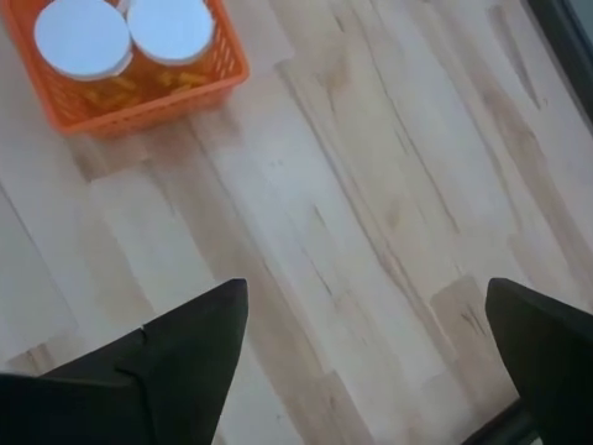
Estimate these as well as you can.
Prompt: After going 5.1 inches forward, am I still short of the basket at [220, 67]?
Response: Yes.

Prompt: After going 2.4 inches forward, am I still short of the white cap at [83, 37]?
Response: Yes.

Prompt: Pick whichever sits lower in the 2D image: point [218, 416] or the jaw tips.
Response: Point [218, 416].

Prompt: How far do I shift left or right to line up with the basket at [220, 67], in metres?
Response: Left by 0.09 metres.

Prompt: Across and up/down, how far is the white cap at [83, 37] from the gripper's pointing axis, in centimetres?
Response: Left by 14 centimetres, then up by 7 centimetres.

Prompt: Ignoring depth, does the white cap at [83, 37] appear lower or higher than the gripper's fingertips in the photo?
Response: Higher.

